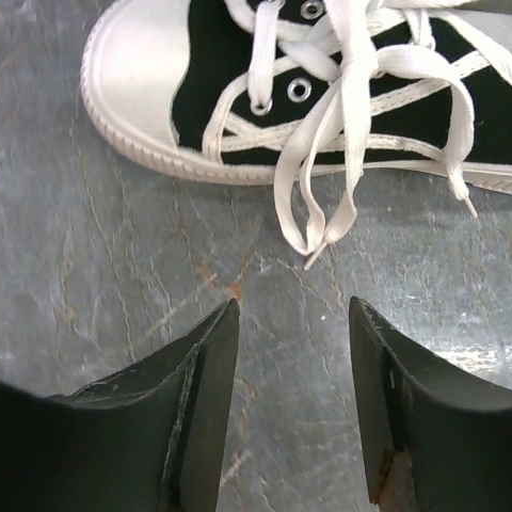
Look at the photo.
From the fingertips, the distance to the shoe @ (214,91) comes to 9.2cm.
